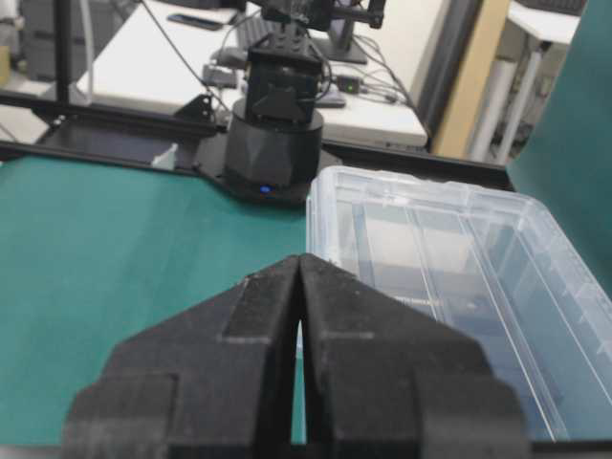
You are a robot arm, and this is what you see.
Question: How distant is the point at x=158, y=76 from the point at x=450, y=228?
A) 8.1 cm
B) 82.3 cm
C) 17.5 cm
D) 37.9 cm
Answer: B) 82.3 cm

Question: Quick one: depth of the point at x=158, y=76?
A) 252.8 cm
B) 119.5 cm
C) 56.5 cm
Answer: B) 119.5 cm

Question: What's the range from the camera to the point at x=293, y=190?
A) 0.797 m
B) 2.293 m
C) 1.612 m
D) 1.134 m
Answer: A) 0.797 m

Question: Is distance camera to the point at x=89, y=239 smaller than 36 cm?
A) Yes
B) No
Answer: B) No

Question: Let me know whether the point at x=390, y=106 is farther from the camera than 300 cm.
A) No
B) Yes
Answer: A) No

